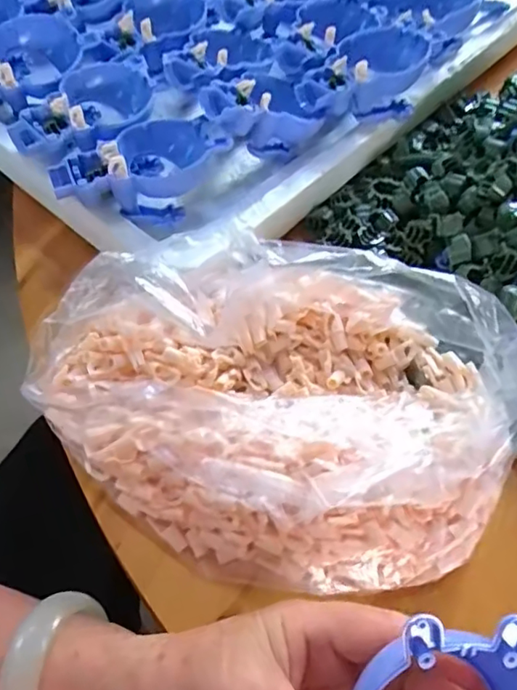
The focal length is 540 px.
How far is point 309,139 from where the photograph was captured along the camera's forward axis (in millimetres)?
386

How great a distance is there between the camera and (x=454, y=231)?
0.355 meters

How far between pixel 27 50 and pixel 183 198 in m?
0.166

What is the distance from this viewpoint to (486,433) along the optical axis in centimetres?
28.0

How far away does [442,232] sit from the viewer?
0.356 meters

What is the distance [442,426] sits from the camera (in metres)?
0.287

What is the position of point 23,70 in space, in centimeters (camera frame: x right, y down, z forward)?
(-17.4, -19.6, 40.7)

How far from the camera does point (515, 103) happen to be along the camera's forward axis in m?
0.432

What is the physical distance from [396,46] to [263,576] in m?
0.364

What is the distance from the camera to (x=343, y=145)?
0.383m

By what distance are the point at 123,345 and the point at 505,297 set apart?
0.731 ft

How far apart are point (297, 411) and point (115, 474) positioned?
9.9 centimetres

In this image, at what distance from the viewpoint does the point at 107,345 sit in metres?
0.290

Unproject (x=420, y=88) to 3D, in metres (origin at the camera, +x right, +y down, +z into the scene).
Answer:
(0.116, -0.183, 0.429)

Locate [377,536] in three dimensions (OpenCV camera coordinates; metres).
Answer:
(0.056, 0.094, 0.258)

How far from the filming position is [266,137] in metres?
0.363

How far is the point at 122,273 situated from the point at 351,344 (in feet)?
0.456
